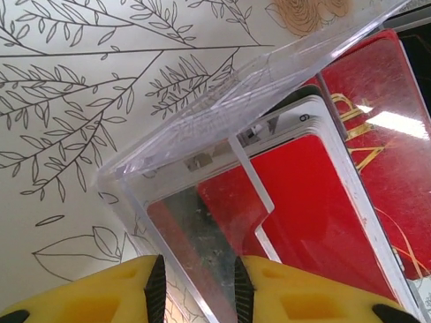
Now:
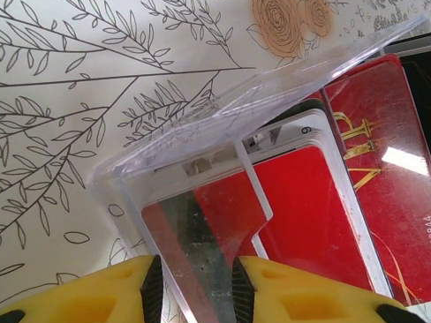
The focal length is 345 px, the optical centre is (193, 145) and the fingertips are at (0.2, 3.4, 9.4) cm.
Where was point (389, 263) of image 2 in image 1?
[397, 238]
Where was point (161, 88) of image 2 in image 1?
[184, 62]
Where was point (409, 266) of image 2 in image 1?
[418, 239]
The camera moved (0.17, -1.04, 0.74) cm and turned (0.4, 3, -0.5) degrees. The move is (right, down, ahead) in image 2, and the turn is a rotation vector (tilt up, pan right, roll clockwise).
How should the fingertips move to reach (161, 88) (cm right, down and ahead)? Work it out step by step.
Same point in image 1: (184, 62)
Lens distortion: small
Without the rotation = (184, 62) rotated by (-0.4, -3, 0.5) degrees = (167, 64)
Shift in y = 64 − 88 = -24 px
Pixels from centre = 64 − 145 = -81 px
Depth = (focal length × move down − pixels from centre × move ahead) ÷ shift = (345 × (-1.04) − (-81) × 0.74) ÷ (-24) = (-358.8 − (-59.94)) ÷ (-24) = -298.86 ÷ (-24) = 12.5 cm
Right of the camera = (x − centre x) × depth ÷ focal length = (161 − 193) × 12.5 ÷ 345 = -1.2 cm
Down from the camera = (y − centre y) × depth ÷ focal length = (88 − 145) × 12.5 ÷ 345 = -2.1 cm
Offset = (right, down, depth) − fingertips = (-1.2, -2.1, 12.5) − (0.2, 3.4, 9.4) = (-1.4, -5.5, 3.1) cm
Would the fingertips close on that exact spot? no
